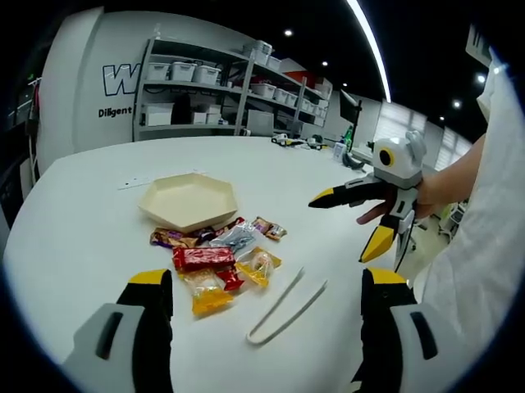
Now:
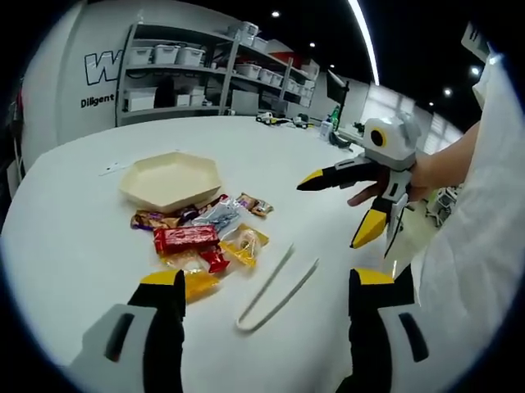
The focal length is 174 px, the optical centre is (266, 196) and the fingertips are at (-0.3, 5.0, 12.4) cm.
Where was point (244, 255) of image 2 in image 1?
[257, 276]
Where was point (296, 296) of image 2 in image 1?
[304, 314]
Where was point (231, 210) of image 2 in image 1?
[247, 234]
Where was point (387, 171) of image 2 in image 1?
[395, 190]
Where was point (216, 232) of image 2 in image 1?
[232, 253]
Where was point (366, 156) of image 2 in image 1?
[375, 176]
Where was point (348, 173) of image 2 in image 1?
[357, 192]
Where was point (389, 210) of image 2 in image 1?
[396, 226]
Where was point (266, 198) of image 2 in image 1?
[279, 222]
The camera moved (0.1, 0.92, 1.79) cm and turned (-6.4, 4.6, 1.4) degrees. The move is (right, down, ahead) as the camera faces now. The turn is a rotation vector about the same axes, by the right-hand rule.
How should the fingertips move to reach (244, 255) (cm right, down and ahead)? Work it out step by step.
Match in image 1: (257, 276)
Lens distortion: small
With the camera's turn undone = (257, 276) rotated by (6.4, -4.6, -1.4) degrees = (245, 254)
Shift in x = 245 - 244 = 1 px, too small to triangulate
Estimated depth: about 20.3 cm
Right of the camera: about -2.7 cm
Down from the camera: about 7.3 cm
From the fingertips = (right, down, depth) - fingertips = (-2.7, 7.3, 20.3) - (-0.3, 5.0, 12.4) = (-2.4, 2.3, 7.9) cm
Between the fingers? no
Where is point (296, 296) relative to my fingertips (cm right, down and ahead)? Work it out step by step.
Match in image 1: (304, 314)
Lens distortion: too large to triangulate
Estimated depth: about 18.6 cm
Right of the camera: about 3.7 cm
Down from the camera: about 12.4 cm
From the fingertips = (right, down, depth) - fingertips = (3.7, 12.4, 18.6) - (-0.3, 5.0, 12.4) = (4.0, 7.4, 6.2) cm
Between the fingers? no
